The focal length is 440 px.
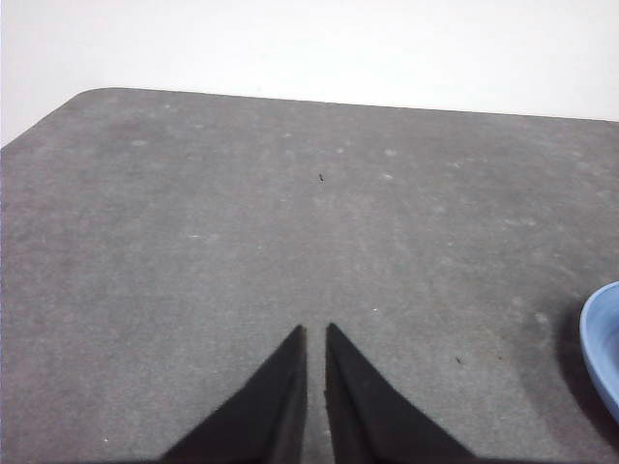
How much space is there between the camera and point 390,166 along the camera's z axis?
52.3 centimetres

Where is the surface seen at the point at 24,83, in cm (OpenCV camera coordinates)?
(-44.2, -22.6, 66.7)

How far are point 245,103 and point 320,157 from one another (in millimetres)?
215

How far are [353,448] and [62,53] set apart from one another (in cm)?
75.0

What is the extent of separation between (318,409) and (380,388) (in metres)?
0.17

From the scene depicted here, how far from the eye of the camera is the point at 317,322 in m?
0.29

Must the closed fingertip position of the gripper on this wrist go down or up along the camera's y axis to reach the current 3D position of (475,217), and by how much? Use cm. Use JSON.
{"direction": "up", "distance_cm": 4.4}

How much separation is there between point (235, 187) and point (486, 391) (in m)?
0.30

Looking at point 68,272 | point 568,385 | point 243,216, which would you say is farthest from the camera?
point 243,216

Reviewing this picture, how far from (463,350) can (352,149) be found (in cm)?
33.5

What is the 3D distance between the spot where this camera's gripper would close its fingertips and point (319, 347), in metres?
0.16

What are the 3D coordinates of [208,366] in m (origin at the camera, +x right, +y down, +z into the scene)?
(-0.063, 0.078, 0.257)

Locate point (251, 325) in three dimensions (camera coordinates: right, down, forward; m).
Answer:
(-0.042, 0.061, 0.288)

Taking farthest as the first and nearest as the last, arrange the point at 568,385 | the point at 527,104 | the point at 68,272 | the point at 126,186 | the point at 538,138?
1. the point at 527,104
2. the point at 538,138
3. the point at 126,186
4. the point at 68,272
5. the point at 568,385

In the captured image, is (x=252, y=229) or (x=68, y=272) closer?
(x=68, y=272)

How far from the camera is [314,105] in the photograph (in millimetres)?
698

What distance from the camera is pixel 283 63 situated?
681mm

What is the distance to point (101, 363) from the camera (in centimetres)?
25.3

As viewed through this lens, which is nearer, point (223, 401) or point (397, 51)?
point (223, 401)

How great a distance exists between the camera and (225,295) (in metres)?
0.31

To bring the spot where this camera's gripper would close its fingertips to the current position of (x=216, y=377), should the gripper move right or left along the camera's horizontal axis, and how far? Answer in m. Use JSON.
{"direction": "left", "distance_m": 0.058}

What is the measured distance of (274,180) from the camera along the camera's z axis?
46.8 centimetres

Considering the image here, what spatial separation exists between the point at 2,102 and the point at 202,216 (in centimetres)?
51.1

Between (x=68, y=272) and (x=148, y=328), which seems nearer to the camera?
(x=148, y=328)

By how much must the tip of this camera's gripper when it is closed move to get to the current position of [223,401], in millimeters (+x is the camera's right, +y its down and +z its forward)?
(-51, 62, 116)

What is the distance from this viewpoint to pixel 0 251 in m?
0.33

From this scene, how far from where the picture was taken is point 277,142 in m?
0.56
